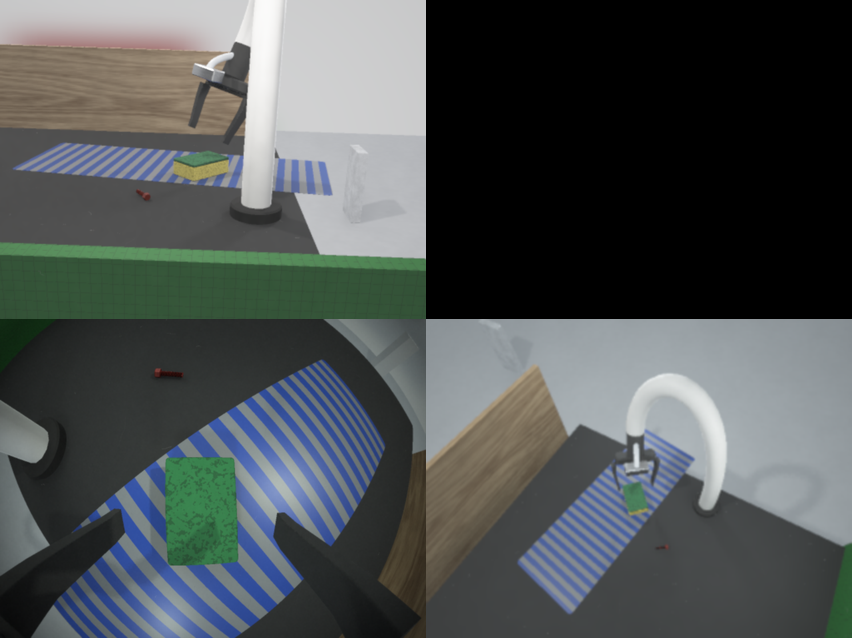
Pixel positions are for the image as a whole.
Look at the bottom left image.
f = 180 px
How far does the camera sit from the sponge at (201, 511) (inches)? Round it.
7
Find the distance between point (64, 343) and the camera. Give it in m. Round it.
0.21
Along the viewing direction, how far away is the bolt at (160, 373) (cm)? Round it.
22
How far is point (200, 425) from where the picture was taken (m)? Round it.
0.22
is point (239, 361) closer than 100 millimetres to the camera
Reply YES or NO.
NO
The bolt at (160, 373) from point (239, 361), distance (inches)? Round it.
5
